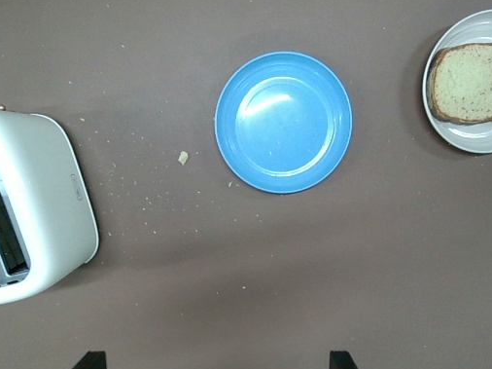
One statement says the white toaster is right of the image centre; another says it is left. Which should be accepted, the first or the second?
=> the second
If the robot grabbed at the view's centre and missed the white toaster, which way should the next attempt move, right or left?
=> left
